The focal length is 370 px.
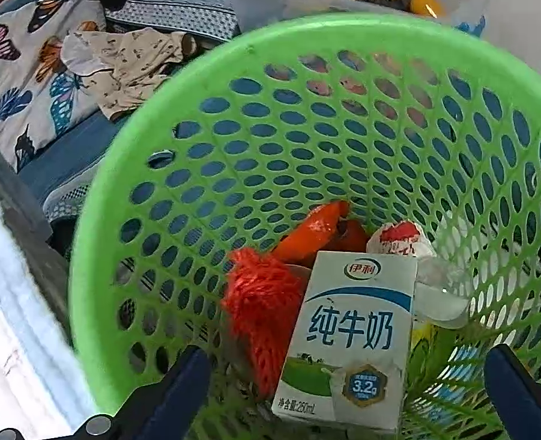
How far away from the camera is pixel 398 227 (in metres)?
0.33

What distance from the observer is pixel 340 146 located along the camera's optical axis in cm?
28.2

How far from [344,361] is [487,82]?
176 mm

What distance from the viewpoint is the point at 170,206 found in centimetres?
22.9

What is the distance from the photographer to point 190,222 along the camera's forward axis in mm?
248

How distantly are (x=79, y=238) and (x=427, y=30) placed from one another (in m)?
0.22

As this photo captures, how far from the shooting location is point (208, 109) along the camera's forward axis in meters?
0.22

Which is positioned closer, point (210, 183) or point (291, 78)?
point (291, 78)

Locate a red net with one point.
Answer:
(262, 308)

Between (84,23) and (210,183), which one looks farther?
(84,23)

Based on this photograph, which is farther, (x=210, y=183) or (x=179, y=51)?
(x=179, y=51)

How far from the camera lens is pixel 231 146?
0.831ft

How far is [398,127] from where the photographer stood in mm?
249

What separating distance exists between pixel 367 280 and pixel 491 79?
14.0 cm

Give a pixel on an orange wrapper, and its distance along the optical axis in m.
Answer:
(316, 233), 0.333 m

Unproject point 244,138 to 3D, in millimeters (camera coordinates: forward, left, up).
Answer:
(253, 19, 56)

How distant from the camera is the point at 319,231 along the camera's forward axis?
33.3 centimetres

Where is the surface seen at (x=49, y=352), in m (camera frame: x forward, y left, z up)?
(0.162, 0.121, -0.065)

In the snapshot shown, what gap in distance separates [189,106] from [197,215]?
0.08m
